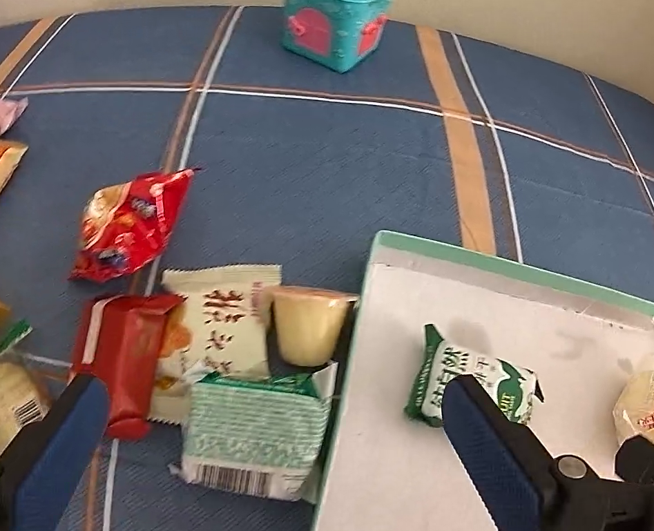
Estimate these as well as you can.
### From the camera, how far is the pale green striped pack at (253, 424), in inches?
The camera is 6.6 inches from the pale green striped pack at (253, 424).

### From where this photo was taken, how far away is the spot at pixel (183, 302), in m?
Looks like 0.203 metres.

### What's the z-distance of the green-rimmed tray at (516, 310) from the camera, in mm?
Approximately 251 millimetres.

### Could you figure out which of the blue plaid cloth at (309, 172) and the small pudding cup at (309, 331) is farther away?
The blue plaid cloth, it's more distant.

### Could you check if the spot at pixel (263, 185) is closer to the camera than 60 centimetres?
yes

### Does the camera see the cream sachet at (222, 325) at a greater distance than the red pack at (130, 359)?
yes

